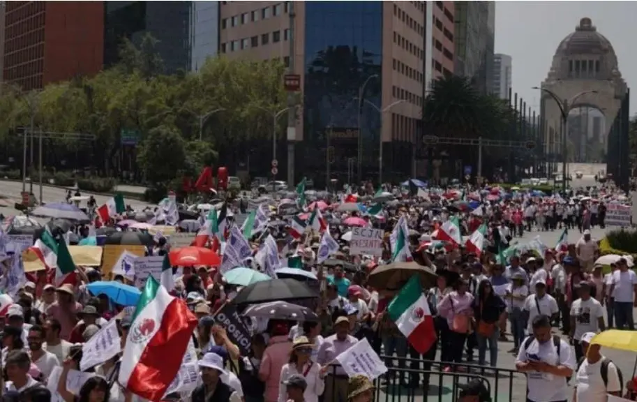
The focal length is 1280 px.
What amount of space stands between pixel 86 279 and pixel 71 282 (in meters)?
0.65

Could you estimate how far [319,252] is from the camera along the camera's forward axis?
812 inches

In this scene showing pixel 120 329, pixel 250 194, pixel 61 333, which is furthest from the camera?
pixel 250 194

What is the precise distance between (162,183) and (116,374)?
60.7m

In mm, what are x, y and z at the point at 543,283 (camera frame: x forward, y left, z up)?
(15625, -2745, -998)

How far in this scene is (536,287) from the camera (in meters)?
15.6

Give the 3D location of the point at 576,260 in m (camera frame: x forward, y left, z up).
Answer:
(18.86, -3.79, -0.88)

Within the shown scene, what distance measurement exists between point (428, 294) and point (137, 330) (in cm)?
771

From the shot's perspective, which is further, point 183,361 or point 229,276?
point 229,276

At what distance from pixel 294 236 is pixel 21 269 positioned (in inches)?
482

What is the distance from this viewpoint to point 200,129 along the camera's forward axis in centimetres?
7862

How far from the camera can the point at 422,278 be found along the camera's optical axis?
15773 millimetres

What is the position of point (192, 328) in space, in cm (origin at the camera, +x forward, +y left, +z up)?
(812, 80, -81)

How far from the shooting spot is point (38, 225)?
2750cm

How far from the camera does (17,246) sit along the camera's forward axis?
16.6 metres

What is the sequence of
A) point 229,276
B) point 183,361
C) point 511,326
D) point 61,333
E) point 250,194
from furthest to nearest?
point 250,194 > point 511,326 > point 229,276 > point 61,333 > point 183,361

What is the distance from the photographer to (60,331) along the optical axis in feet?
33.9

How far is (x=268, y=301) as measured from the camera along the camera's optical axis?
12305 mm

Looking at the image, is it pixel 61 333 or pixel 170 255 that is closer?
pixel 61 333

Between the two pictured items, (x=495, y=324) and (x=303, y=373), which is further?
(x=495, y=324)

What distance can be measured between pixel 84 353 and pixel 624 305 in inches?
448

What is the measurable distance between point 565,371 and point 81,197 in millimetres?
36532

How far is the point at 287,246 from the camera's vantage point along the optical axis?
81.8 ft
